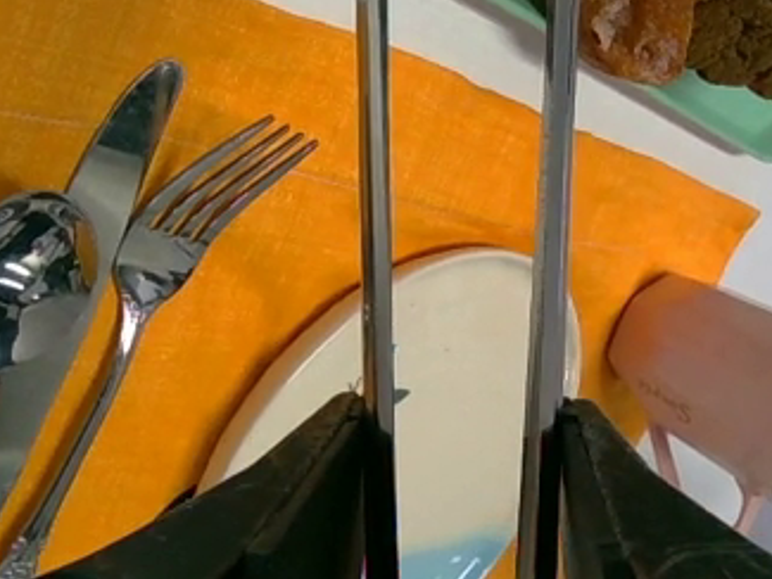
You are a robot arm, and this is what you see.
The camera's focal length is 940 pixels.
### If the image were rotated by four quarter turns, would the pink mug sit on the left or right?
right

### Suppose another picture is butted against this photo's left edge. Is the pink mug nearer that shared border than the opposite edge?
no

